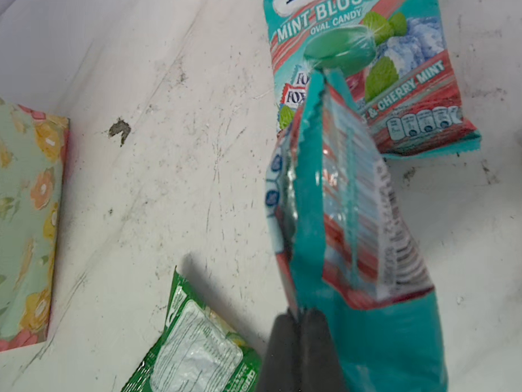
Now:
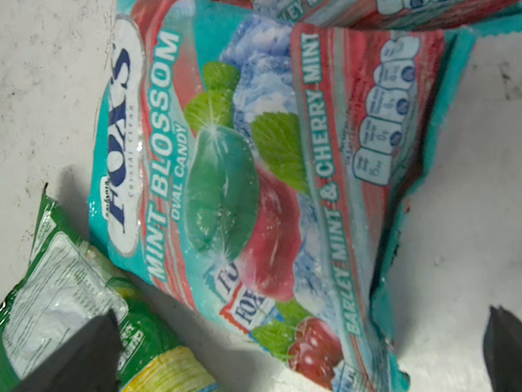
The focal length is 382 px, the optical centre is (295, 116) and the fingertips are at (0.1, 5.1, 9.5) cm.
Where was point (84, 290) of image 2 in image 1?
[211, 341]
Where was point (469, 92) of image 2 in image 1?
[464, 181]
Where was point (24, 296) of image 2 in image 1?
[166, 350]
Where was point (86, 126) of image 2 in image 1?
[201, 223]
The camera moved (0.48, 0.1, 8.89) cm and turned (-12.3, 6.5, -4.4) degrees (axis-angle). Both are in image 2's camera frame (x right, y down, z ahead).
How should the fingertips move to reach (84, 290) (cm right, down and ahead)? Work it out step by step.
In image 1: (211, 341)
Lens distortion: small
Corrected for the turn = (211, 341) rotated by (12.3, -6.5, 4.4) degrees = (161, 239)
Disparity in x = 161 - 84 = 77 px
Pixels from centre = 161 - 295 = -134 px
Depth = (focal length * move right - pixels from centre * move ahead) / disparity = (382 * 0.48 - (-134) * 8.89) / 77 = (183.36 - (-1191.26)) / 77 = 1374.62 / 77 = 17.9 cm
Right of the camera ≈ -9.9 cm
Down from the camera ≈ 7.6 cm
From the fingertips = (right, down, depth) - fingertips = (-9.9, 7.6, 17.9) - (0.1, 5.1, 9.5) = (-10.0, 2.5, 8.4) cm
Would the fingertips close on that exact spot? no
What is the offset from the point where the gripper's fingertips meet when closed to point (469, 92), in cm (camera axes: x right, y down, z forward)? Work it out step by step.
In image 1: (464, 181)
Lens distortion: small
Corrected for the turn = (464, 181) rotated by (12.3, -6.5, 4.4) degrees = (410, 108)
Disparity in x = 410 - 469 = -59 px
Pixels from centre = 410 - 295 = 115 px
Depth = (focal length * move right - pixels from centre * move ahead) / disparity = (382 * 0.48 - 115 * 8.89) / (-59) = (183.36 - 1022.35) / (-59) = -838.99 / (-59) = 14.2 cm
Right of the camera = (x - centre x) * depth / focal length = (469 - 295) * 14.2 / 382 = 6.5 cm
Down from the camera = (y - centre y) * depth / focal length = (92 - 116) * 14.2 / 382 = -0.9 cm
From the fingertips = (right, down, depth) - fingertips = (6.5, -0.9, 14.2) - (0.1, 5.1, 9.5) = (6.4, -6.0, 4.7) cm
Would the fingertips close on that exact spot? no
